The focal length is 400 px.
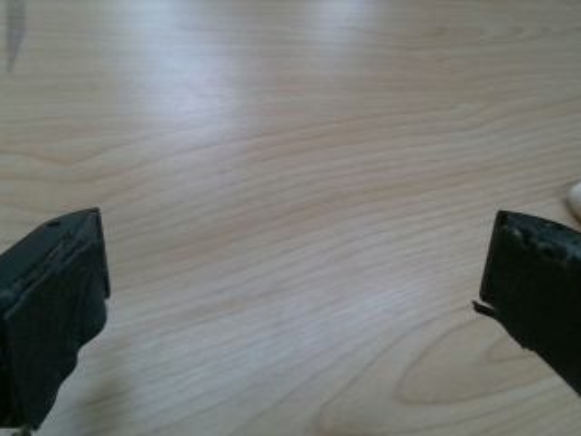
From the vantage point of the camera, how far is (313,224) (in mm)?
157

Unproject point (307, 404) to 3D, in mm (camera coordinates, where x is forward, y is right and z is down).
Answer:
(113, 5, 53)

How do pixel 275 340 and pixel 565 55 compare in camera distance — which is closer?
pixel 275 340

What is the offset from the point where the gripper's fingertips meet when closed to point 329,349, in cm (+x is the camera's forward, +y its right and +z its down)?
(1.2, 1.3, 3.4)

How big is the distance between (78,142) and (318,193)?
10.1cm

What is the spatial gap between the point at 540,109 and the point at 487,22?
13.2 cm

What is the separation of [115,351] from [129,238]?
4.0cm

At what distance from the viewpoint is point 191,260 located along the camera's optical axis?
0.436 feet

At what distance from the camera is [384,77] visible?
24.9cm

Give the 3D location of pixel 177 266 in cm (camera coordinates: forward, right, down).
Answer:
(13.0, -3.8, 1.6)

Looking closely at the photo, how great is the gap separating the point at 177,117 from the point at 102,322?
4.56 inches

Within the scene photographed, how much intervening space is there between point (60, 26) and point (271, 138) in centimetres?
13.5

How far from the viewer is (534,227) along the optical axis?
0.270 feet

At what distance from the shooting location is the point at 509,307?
8.8 cm

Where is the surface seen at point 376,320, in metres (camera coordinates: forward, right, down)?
(0.137, 0.029, 0.035)

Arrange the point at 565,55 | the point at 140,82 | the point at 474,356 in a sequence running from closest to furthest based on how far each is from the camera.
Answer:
the point at 474,356 → the point at 140,82 → the point at 565,55

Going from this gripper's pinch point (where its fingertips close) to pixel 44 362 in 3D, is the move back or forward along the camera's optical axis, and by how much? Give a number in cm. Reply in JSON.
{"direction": "back", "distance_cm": 5.0}

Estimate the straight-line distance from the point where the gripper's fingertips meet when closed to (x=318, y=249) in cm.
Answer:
3.8

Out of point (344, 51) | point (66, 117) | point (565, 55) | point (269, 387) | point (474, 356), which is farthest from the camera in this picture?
point (565, 55)

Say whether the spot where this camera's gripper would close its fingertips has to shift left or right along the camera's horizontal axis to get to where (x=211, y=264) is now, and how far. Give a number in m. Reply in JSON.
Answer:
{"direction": "left", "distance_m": 0.026}

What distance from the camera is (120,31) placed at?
0.696 feet

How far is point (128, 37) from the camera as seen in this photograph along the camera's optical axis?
0.690 ft

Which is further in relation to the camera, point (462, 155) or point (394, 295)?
point (462, 155)

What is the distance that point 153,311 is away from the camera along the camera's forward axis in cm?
11.8

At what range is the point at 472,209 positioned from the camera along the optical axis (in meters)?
0.19

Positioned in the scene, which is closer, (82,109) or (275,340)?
(275,340)
